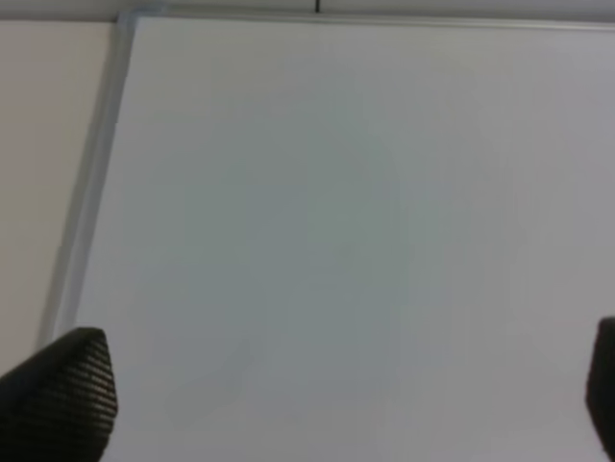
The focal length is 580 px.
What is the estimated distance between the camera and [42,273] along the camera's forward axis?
426mm

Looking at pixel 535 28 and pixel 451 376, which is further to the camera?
pixel 535 28

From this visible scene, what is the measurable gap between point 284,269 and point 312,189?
7.1cm

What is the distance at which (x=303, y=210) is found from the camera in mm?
448

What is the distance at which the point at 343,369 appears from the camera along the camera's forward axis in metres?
0.39

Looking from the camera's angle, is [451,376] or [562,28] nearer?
[451,376]

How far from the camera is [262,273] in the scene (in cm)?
42.4

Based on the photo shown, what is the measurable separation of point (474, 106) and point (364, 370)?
24.8cm

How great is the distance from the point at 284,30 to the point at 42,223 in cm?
26.7

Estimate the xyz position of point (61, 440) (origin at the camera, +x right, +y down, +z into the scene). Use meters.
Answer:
(-0.044, 0.036, 0.103)

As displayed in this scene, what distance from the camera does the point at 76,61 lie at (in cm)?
51.9

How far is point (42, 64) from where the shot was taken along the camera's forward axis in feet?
1.69

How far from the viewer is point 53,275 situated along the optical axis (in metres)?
0.43

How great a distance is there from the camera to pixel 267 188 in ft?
1.50

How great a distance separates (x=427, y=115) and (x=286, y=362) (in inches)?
9.39

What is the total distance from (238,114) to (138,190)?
0.341ft

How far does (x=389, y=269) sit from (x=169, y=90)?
0.794 ft

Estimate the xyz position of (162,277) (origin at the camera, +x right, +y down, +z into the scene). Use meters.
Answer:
(-0.108, 0.031, 0.421)

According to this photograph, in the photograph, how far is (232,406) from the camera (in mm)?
382

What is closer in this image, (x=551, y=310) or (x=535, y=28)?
(x=551, y=310)

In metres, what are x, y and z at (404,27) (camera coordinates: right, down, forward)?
(0.084, -0.190, 0.540)
